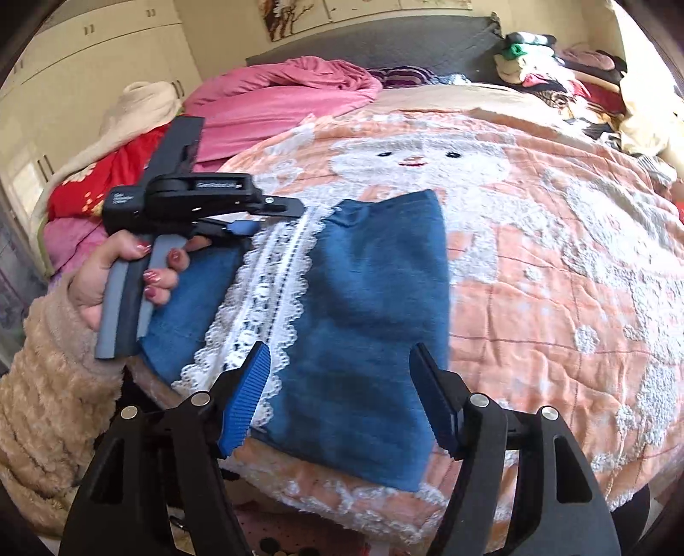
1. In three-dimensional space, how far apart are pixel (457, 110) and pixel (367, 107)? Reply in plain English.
A straight line from pixel (457, 110) to pixel (367, 107) would be 43 centimeters long.
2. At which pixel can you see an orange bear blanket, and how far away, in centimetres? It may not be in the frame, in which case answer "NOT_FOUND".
(555, 265), 17 centimeters
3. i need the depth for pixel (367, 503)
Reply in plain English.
Seen from the camera, pixel (367, 503) lies at a depth of 12 centimeters.
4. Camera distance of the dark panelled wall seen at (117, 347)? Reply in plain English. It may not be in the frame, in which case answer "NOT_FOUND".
NOT_FOUND
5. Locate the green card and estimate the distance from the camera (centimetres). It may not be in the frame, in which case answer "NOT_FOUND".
NOT_FOUND
